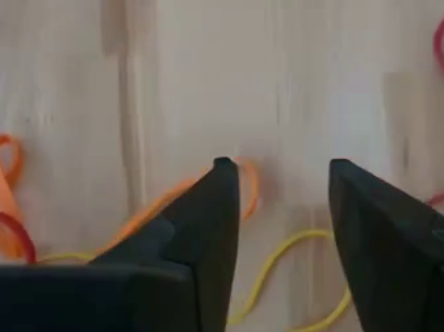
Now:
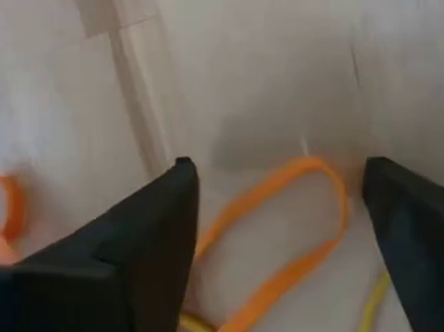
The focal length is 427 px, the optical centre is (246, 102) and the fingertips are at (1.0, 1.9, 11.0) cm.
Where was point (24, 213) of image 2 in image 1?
[22, 168]
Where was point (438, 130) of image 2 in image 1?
[321, 154]
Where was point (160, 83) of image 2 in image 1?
[147, 96]
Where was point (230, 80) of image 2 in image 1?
[194, 103]
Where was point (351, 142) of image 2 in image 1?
[266, 152]
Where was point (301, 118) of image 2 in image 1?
[236, 132]
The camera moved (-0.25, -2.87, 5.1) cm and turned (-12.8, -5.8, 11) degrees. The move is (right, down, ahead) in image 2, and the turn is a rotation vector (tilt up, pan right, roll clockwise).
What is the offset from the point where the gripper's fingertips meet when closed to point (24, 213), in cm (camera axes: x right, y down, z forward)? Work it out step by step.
Same point in image 1: (22, 168)
Lens distortion: small
Corrected for the turn = (22, 168) rotated by (12.8, 5.8, -11) degrees = (85, 107)
Disparity in y = 107 - 213 = -106 px
Pixels from centre = 107 - 102 = 5 px
Depth = (focal length · move down - pixels from centre · move ahead) / disparity = (427 · (-2.87) - 5 · 5.1) / (-106) = (-1225.49 - 25.5) / (-106) = -1250.99 / (-106) = 11.8 cm
Right of the camera = (x - centre x) · depth / focal length = (24 - 246) · 11.8 / 427 = -6.1 cm
Down from the camera = (y - centre y) · depth / focal length = (213 - 102) · 11.8 / 427 = 3.1 cm
From the fingertips = (right, down, depth) - fingertips = (-6.1, 3.1, 11.8) - (1.0, 1.9, 11.0) = (-7.1, 1.2, 0.8) cm
Would the fingertips close on that exact spot? no
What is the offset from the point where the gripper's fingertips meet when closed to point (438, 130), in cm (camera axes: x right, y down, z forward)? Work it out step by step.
Same point in image 1: (321, 154)
Lens distortion: small
Corrected for the turn = (321, 154) rotated by (12.8, 5.8, -11) degrees = (366, 39)
Disparity in y = 39 - 130 = -91 px
Pixels from centre = 39 - 102 = -63 px
Depth = (focal length · move down - pixels from centre · move ahead) / disparity = (427 · (-2.87) - (-63) · 5.1) / (-91) = (-1225.49 - (-321.3)) / (-91) = -904.19 / (-91) = 9.9 cm
Right of the camera = (x - centre x) · depth / focal length = (438 - 246) · 9.9 / 427 = 4.5 cm
Down from the camera = (y - centre y) · depth / focal length = (130 - 102) · 9.9 / 427 = 0.6 cm
From the fingertips = (right, down, depth) - fingertips = (4.5, 0.6, 9.9) - (1.0, 1.9, 11.0) = (3.5, -1.3, -1.1) cm
Would the fingertips close on that exact spot? maybe
